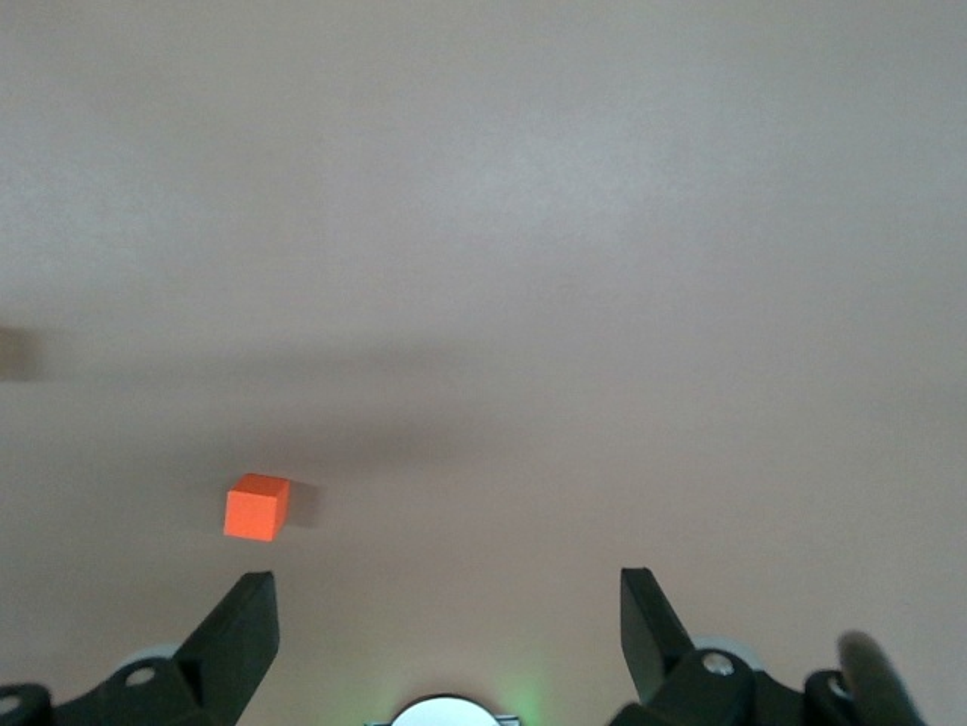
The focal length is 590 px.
> teleop here, will the orange-red cube fit between the pads at 10 cm open?
yes
> How much distance separates the camera from the orange-red cube?
It's about 60 cm away.
